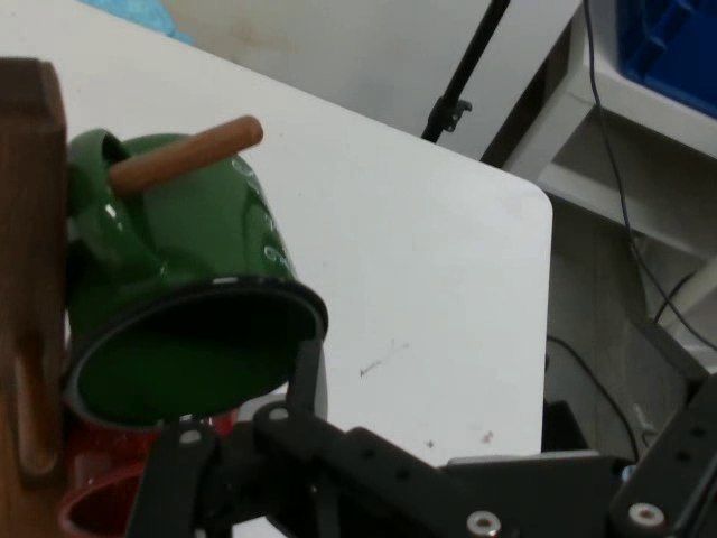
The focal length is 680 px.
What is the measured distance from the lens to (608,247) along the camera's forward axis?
1448 mm

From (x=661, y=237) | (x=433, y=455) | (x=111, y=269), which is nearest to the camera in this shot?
(x=111, y=269)

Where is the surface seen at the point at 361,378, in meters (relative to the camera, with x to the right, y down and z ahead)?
(0.002, 0.081, 0.499)

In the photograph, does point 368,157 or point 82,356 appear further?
point 368,157

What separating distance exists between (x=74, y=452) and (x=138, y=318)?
15.7 cm

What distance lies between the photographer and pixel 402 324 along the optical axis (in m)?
0.54

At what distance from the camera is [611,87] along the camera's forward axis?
1.01 metres

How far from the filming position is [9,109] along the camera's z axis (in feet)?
0.49

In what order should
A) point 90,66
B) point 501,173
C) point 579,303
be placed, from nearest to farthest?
point 90,66, point 501,173, point 579,303

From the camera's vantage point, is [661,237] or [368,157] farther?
[661,237]

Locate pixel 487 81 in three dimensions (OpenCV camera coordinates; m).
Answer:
(0.200, -0.291, 1.060)

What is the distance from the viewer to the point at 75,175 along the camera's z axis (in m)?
0.19

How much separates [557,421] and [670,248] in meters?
0.46

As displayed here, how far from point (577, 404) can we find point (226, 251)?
1.12 meters

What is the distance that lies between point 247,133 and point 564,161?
112.2 cm

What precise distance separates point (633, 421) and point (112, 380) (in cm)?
117.1

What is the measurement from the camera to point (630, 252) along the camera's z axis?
1.46 meters

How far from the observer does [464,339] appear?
54.7 centimetres

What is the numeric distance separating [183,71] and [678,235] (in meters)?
0.94

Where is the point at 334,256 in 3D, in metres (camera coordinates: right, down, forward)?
(-0.020, -0.010, 0.556)

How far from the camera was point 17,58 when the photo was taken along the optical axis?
15.8cm

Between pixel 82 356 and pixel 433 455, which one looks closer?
pixel 82 356

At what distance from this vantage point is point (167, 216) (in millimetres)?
206
